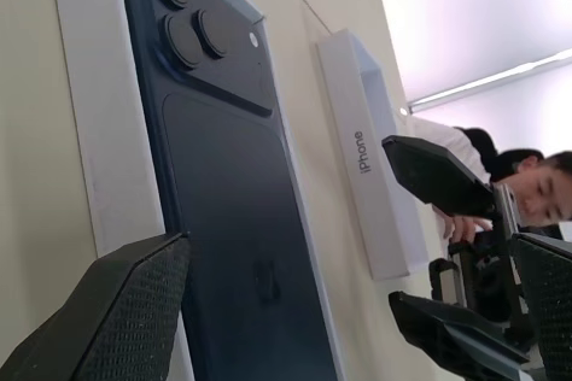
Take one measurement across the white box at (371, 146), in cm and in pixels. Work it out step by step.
Physical span ≈ 19.1 cm
Edges: (344, 30), (403, 275)
Span in pixels = √((403 − 344)² + (275 − 30)²) = 252 px
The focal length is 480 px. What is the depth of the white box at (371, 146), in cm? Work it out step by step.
Depth = focal length × physical span / span in pixels = 480 × 19.1 / 252 = 36.4 cm
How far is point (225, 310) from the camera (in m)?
0.127
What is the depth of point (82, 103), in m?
0.129
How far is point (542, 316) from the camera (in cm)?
9.2
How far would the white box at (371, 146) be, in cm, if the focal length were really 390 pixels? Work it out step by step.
Depth = focal length × physical span / span in pixels = 390 × 19.1 / 252 = 29.6 cm
